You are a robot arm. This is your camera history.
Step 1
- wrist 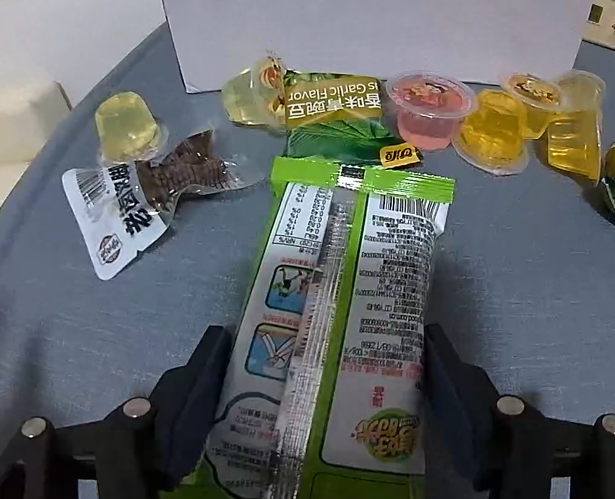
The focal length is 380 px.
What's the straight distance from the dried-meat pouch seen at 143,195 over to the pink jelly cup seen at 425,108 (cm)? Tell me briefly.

13.6 cm

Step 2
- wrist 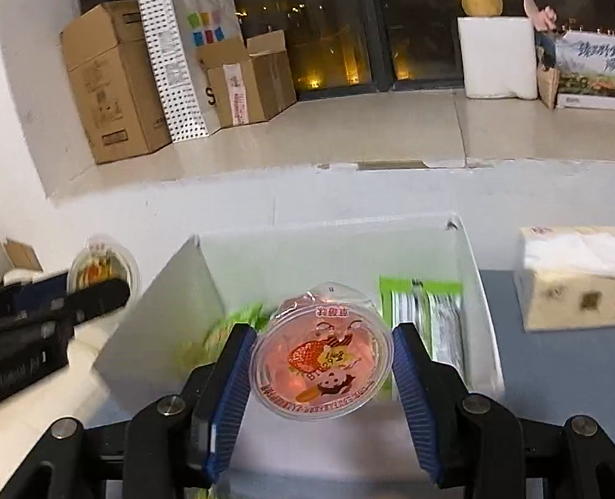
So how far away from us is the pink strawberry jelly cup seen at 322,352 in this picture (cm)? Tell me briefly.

Roughly 10.9 cm from the viewpoint.

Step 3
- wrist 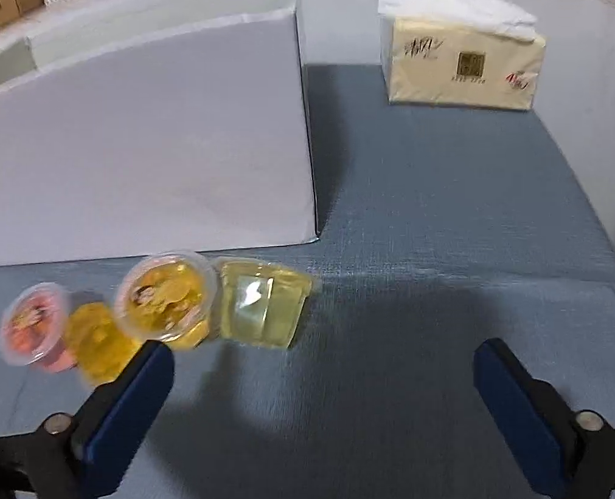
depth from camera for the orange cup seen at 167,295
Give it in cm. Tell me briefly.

14.8 cm from the camera.

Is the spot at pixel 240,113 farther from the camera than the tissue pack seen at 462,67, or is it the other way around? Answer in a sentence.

The tissue pack seen at 462,67, it's more distant.

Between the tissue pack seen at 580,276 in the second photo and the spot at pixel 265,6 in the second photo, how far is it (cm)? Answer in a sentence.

It comes to 101.8 cm.

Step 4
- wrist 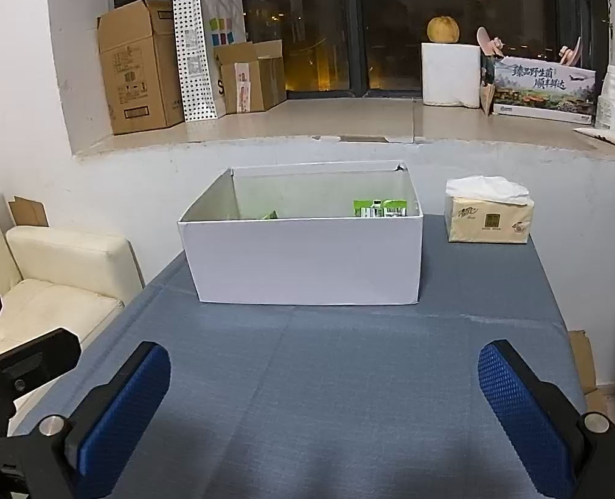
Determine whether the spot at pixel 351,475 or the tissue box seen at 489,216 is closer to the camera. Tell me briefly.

The spot at pixel 351,475, by the look of it.

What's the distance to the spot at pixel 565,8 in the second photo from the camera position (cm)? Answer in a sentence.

I'd say 62.8 cm.

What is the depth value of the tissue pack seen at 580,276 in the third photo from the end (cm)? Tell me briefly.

27.9 cm or so.

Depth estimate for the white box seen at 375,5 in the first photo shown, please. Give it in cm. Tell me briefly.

Close to 18.3 cm.

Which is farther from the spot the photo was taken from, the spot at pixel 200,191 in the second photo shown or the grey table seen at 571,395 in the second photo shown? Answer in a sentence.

That's the spot at pixel 200,191 in the second photo shown.

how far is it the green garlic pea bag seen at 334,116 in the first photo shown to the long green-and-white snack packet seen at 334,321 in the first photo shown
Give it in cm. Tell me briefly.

roughly 10.4 cm

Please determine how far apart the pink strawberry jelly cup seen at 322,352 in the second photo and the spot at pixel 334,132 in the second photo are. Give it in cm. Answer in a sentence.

It's about 57.4 cm.

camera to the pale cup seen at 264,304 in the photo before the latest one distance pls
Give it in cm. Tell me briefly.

Maybe 14.3 cm.

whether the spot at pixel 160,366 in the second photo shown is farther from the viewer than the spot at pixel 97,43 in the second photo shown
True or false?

false

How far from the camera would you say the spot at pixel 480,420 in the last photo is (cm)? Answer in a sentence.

The depth is 29.0 cm.

